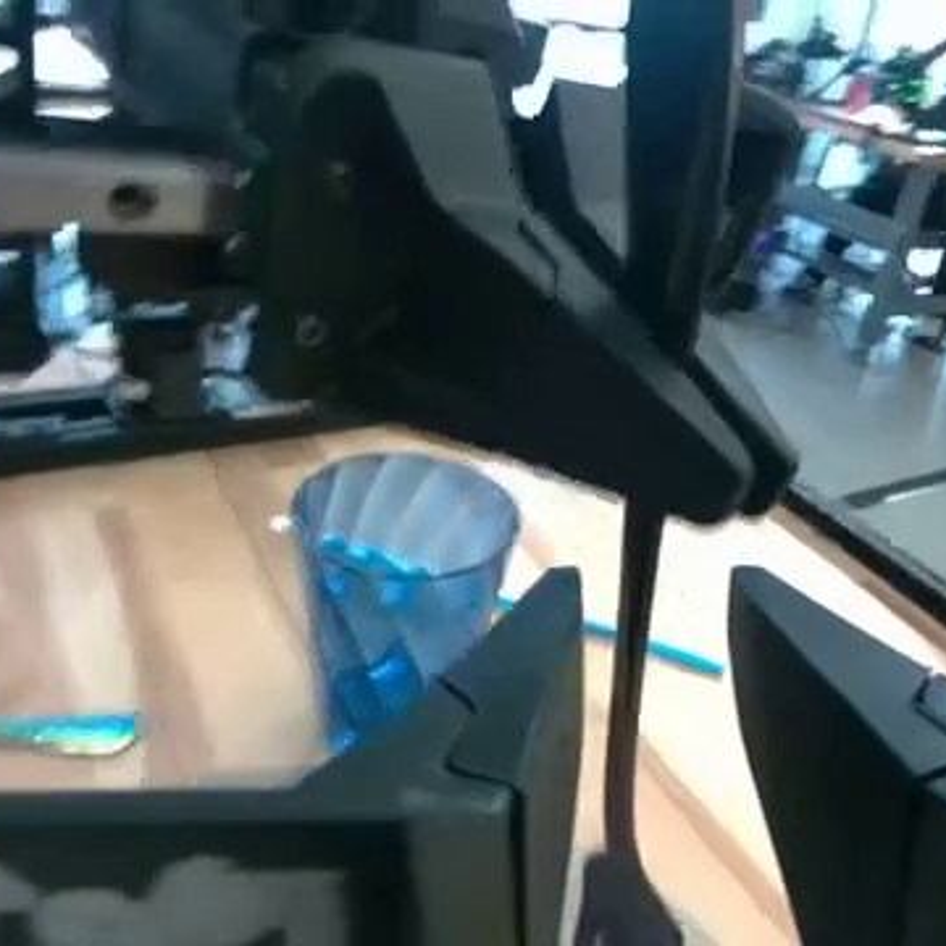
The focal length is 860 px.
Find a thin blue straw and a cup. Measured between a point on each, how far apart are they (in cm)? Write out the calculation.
Thin blue straw: pixel (676, 655), depth: about 45.6 cm
Cup: pixel (405, 524), depth: about 38.0 cm
Difference across the image: about 14.8 cm
Depth difference = 45.6 - 38.0 = 7.6 cm
Total distance = sqrt(difference across the image^2 + depth difference^2) = sqrt(14.8^2 + 7.6^2) = 16.6 cm
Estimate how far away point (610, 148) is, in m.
0.142
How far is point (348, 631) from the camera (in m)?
0.323
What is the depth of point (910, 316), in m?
3.506
